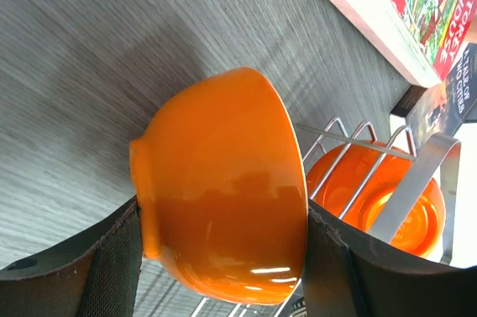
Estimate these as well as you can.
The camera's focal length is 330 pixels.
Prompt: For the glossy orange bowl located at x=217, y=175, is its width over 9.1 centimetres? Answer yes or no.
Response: No

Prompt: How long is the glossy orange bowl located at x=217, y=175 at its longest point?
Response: Around 9.2 centimetres

